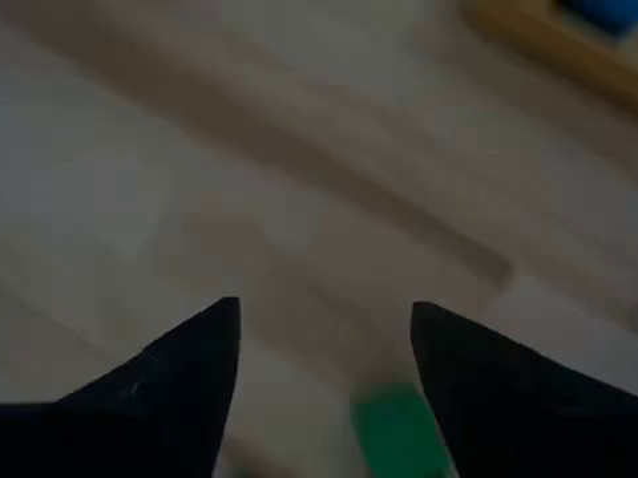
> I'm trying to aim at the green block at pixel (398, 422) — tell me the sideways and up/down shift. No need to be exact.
Right by 3 cm, down by 7 cm.
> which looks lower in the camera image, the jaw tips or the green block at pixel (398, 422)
The green block at pixel (398, 422).
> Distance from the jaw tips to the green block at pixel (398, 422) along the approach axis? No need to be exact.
About 4 cm.
